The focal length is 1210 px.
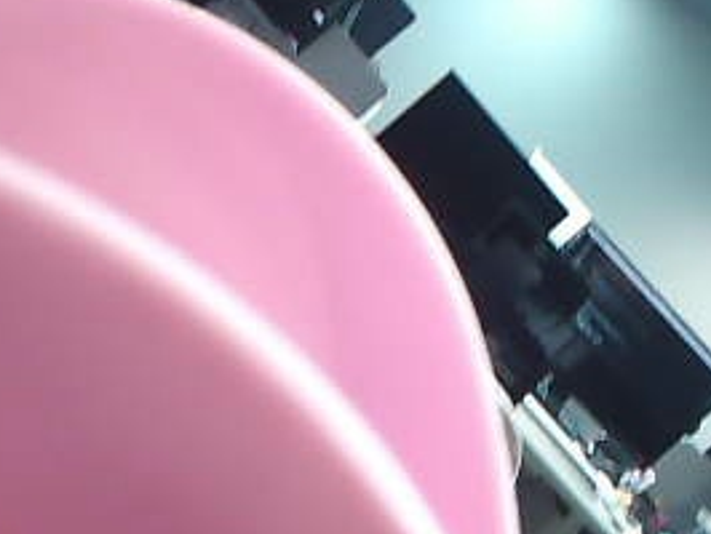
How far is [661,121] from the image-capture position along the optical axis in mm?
5513

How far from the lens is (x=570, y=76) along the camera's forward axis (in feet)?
18.40

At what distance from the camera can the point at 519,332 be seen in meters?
2.78

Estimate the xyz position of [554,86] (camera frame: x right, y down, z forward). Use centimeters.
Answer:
(93.1, -84.5, 561.0)

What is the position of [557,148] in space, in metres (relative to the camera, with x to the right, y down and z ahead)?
(0.933, -0.551, 5.554)

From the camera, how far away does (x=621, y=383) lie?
3792mm

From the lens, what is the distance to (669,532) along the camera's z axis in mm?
3856

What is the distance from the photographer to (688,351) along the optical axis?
3760 mm

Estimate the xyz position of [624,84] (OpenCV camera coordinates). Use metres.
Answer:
(1.251, -0.854, 5.570)

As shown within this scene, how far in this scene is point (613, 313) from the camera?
148.06 inches

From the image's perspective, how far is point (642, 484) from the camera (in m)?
3.89

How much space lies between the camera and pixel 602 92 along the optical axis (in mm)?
5576
